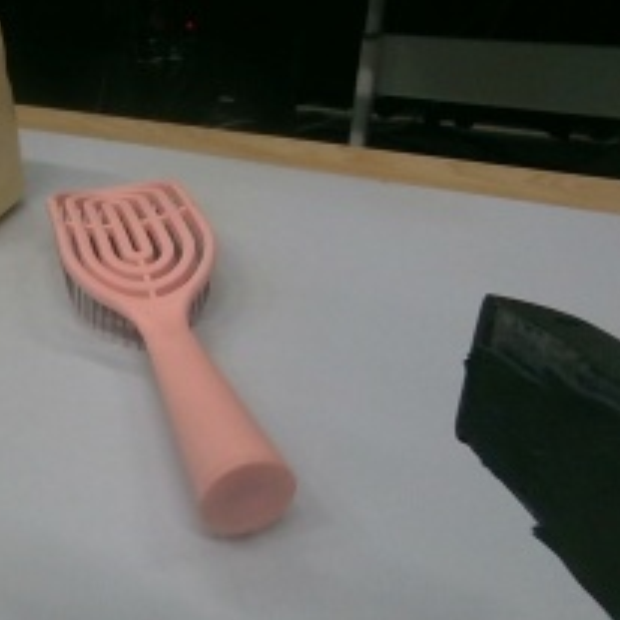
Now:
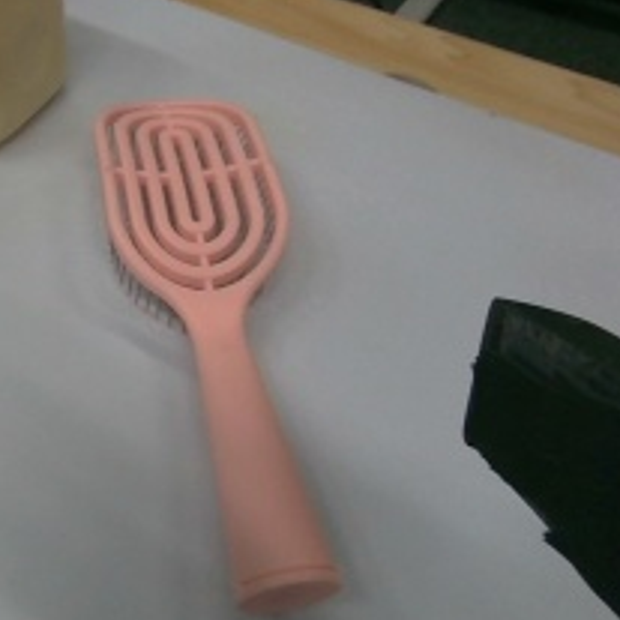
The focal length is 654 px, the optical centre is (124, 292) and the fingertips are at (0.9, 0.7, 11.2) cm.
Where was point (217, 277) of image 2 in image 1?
[159, 287]
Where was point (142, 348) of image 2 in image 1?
[103, 364]
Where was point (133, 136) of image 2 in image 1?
[80, 205]
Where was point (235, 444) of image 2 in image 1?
[187, 394]
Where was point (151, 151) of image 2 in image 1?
[96, 213]
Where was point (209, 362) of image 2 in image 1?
[159, 347]
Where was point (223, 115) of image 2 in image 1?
[155, 188]
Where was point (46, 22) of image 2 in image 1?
[3, 138]
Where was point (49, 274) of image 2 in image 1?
[16, 322]
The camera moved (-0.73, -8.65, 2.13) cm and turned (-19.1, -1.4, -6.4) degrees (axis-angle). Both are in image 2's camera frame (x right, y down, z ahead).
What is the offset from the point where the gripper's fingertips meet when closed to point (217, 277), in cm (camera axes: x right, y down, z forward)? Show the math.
Same point in image 1: (159, 287)
Lens distortion: small
With the camera's turn undone = (159, 287) rotated by (19.1, 1.4, 6.4) degrees = (191, 65)
Parallax in y = 65 − 277 = -212 px
Pixels from centre = 65 − 292 = -227 px
Depth = (focal length × move down − pixels from centre × move ahead) / parallax = (654 × (-8.65) − (-227) × 2.13) / (-212) = (-5657.1 − (-483.51)) / (-212) = -5173.59 / (-212) = 24.4 cm
Right of the camera = (x − centre x) × depth / focal length = (217 − 124) × 24.4 / 654 = 3.5 cm
Down from the camera = (y − centre y) × depth / focal length = (277 − 292) × 24.4 / 654 = -0.6 cm
Offset = (right, down, depth) − fingertips = (3.5, -0.6, 24.4) − (0.9, 0.7, 11.2) = (2.6, -1.3, 13.2) cm
Between the fingers? no
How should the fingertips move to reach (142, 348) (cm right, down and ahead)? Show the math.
Same point in image 1: (103, 364)
Lens distortion: small
With the camera's turn undone = (103, 364) rotated by (19.1, 1.4, 6.4) degrees = (123, 142)
Parallax in y = 142 − 348 = -206 px
Pixels from centre = 142 − 292 = -150 px
Depth = (focal length × move down − pixels from centre × move ahead) / parallax = (654 × (-8.65) − (-150) × 2.13) / (-206) = (-5657.1 − (-319.5)) / (-206) = -5337.6 / (-206) = 25.9 cm
Right of the camera = (x − centre x) × depth / focal length = (142 − 124) × 25.9 / 654 = 0.7 cm
Down from the camera = (y − centre y) × depth / focal length = (348 − 292) × 25.9 / 654 = 2.2 cm
Offset = (right, down, depth) − fingertips = (0.7, 2.2, 25.9) − (0.9, 0.7, 11.2) = (-0.2, 1.5, 14.7) cm
Between the fingers? no
